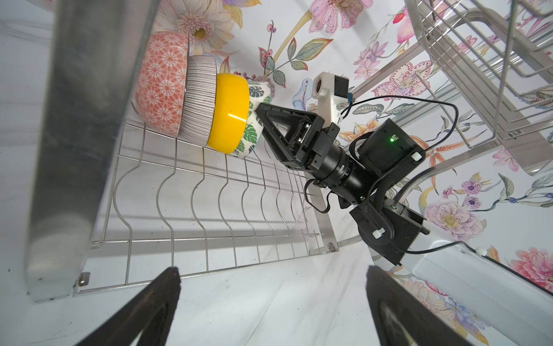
For the jaws to reach the pink-patterned bowl @ (162, 76), they need to travel 11 cm left, 8 cm up and 14 cm forward.
The planar move that aligns the end effector with the yellow bowl @ (233, 91) is 5 cm left and 6 cm up.
The remaining forward travel before the fingers are even with the yellow bowl @ (233, 91) is 20 cm.
